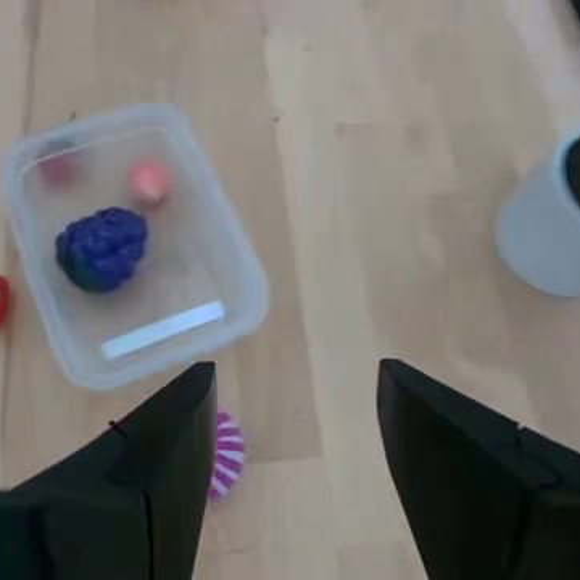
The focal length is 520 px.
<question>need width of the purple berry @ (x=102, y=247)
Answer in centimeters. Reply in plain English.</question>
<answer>The purple berry @ (x=102, y=247): about 5.9 cm.</answer>
